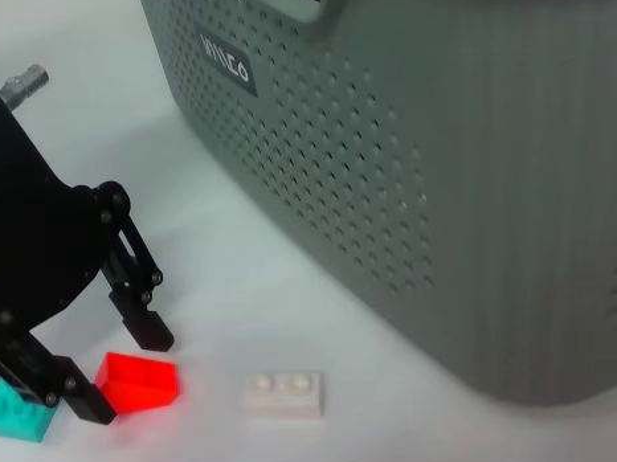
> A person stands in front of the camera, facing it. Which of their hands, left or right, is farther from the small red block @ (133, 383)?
left
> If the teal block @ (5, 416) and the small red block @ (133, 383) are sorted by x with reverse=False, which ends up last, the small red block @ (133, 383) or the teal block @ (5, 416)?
the small red block
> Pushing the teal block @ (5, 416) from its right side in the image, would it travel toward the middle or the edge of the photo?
the edge
